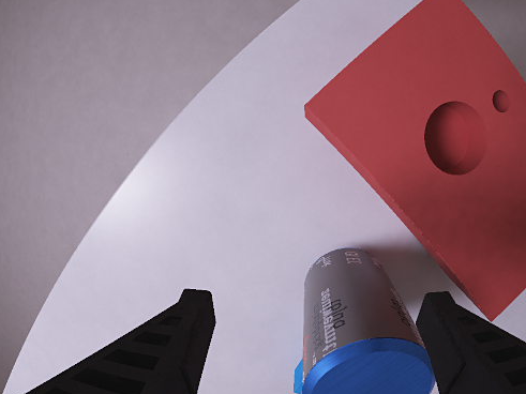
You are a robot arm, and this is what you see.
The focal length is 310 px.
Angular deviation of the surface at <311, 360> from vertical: 0 degrees
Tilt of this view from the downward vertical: 13 degrees
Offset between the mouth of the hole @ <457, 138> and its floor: 2.2 cm
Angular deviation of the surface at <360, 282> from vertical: 0 degrees
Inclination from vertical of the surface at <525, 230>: 90 degrees
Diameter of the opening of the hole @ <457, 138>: 3.9 cm
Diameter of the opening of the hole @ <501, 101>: 1.3 cm
